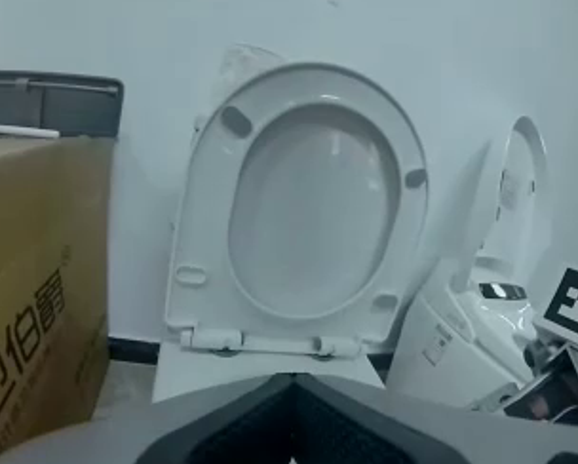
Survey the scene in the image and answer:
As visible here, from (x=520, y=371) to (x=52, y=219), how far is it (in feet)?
2.992

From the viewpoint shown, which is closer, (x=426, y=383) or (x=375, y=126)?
(x=375, y=126)

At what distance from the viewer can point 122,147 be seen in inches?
21.69

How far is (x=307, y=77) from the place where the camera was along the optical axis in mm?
330

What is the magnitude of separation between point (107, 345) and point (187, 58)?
75.3 centimetres

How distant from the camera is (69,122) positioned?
377mm

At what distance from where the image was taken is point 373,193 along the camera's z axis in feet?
1.322

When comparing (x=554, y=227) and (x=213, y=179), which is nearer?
(x=213, y=179)

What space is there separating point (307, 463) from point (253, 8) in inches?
27.73

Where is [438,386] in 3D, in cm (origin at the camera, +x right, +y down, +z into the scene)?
(40.0, 41.7, 66.5)

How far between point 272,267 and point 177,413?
32.0cm

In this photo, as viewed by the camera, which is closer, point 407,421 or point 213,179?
point 407,421

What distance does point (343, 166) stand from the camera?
38.3 cm

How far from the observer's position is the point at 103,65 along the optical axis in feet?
1.568

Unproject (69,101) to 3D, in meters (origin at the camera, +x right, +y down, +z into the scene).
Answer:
(-0.349, -0.208, 0.367)

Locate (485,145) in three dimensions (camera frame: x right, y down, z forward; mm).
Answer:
(602, -266, 760)

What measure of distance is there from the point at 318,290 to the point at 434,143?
0.567 metres

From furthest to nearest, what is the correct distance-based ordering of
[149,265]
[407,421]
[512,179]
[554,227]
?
[554,227] > [512,179] > [149,265] > [407,421]

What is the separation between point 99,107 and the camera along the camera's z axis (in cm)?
38.1

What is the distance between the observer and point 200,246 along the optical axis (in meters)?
0.343

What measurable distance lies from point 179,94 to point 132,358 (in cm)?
72.1

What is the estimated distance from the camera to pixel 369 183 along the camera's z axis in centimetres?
39.8

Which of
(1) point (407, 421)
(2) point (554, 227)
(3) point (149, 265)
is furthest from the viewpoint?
(2) point (554, 227)
